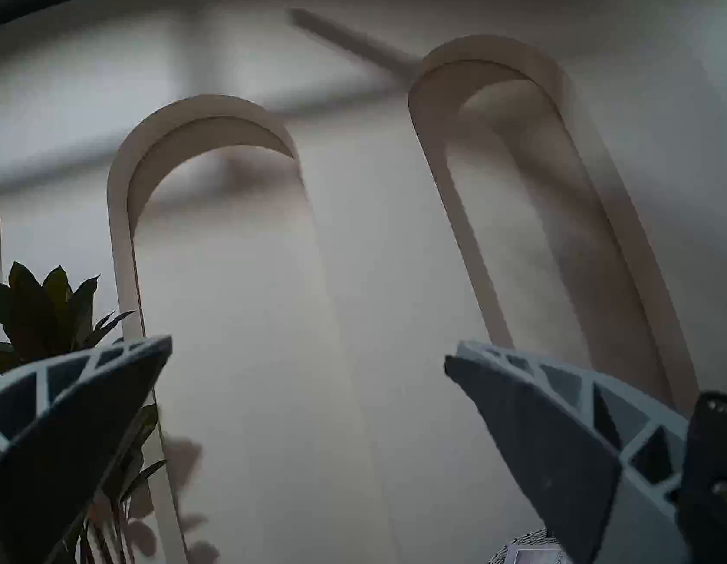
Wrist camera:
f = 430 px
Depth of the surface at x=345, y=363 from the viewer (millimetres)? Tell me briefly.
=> The distance between the lens and the surface at x=345, y=363 is 1701 mm.
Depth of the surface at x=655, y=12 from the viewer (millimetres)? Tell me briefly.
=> The distance between the lens and the surface at x=655, y=12 is 1947 mm.
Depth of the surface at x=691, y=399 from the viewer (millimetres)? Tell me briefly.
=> The distance between the lens and the surface at x=691, y=399 is 1657 mm.
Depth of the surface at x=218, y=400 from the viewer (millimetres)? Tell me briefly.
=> The distance between the lens and the surface at x=218, y=400 is 1637 mm.
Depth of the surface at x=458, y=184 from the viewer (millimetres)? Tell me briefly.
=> The distance between the lens and the surface at x=458, y=184 is 1878 mm.
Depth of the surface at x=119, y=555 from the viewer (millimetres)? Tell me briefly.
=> The distance between the lens and the surface at x=119, y=555 is 1270 mm.
